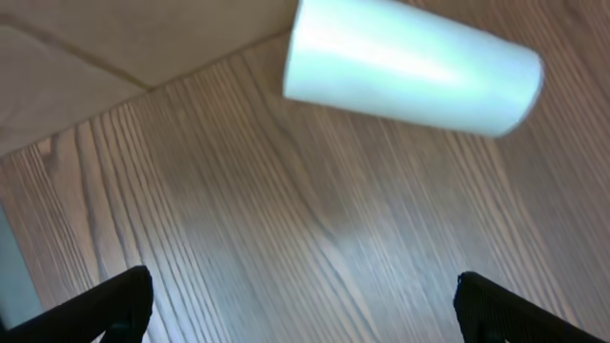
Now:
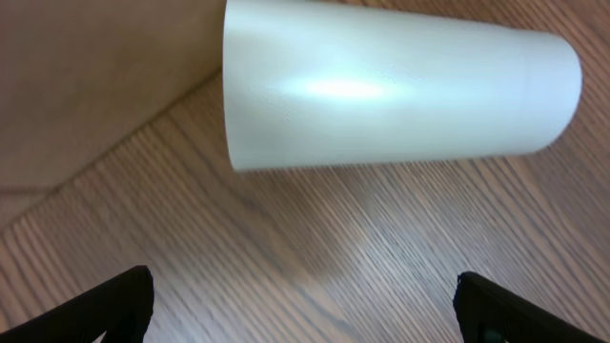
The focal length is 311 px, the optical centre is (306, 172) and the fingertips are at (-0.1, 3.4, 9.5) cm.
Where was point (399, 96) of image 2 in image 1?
[405, 69]
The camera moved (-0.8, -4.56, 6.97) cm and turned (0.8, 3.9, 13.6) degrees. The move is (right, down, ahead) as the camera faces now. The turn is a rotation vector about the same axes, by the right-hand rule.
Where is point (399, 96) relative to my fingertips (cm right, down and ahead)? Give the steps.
In image 1: (405, 69)
Lens distortion: small
Corrected for the turn = (405, 69) rotated by (-0.8, -3.9, -13.6) degrees = (356, 58)
Shift in x = 356 - 399 = -43 px
Pixels from centre = 356 - 306 = 50 px
Depth = (focal length * move right - pixels from centre * move ahead) / shift = (311 * (-0.8) - 50 * 6.97) / (-43) = (-248.8 - 348.5) / (-43) = -597.3 / (-43) = 13.9 cm
Right of the camera = (x - centre x) * depth / focal length = (399 - 306) * 13.9 / 311 = 4.2 cm
Down from the camera = (y - centre y) * depth / focal length = (96 - 172) * 13.9 / 311 = -3.4 cm
From the fingertips = (right, down, depth) - fingertips = (4.2, -3.4, 13.9) - (-0.1, 3.4, 9.5) = (4.3, -6.8, 4.4) cm
Between the fingers? no
